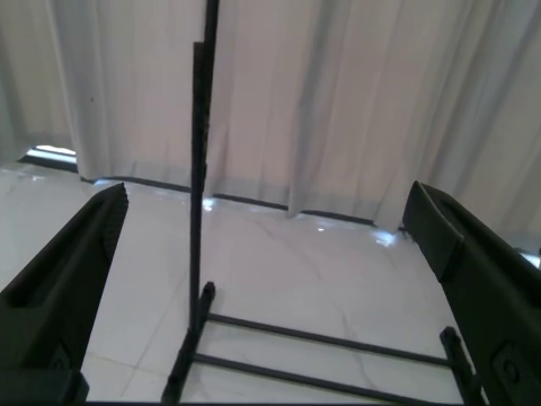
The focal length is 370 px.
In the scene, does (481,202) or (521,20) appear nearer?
(521,20)

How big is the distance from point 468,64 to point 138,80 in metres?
1.20

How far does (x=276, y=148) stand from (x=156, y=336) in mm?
893

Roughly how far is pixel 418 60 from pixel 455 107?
212 millimetres

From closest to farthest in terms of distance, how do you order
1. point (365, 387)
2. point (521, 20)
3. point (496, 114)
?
point (365, 387)
point (521, 20)
point (496, 114)

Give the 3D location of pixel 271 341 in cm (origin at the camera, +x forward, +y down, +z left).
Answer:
(101.3, 38.3, 0.0)

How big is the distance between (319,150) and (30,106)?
1.26 meters

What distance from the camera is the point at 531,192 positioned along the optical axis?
146.4cm

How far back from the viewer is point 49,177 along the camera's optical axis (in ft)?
5.09

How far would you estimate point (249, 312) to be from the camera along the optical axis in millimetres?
1100

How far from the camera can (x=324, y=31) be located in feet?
4.19

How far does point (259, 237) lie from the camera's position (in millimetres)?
1452

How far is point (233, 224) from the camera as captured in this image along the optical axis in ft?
4.92

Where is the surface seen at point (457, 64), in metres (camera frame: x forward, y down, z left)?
(1.270, -0.461, -0.618)

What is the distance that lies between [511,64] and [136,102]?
135.3cm

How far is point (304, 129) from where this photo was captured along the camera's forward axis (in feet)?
4.72

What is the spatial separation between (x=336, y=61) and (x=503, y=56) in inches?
20.39

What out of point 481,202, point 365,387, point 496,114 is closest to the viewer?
point 365,387

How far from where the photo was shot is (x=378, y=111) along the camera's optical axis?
1423mm

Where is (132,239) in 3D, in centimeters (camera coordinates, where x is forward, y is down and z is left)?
(131.1, 13.6, 51.0)

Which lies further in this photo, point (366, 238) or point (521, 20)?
point (366, 238)

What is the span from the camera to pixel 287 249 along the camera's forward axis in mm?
1404
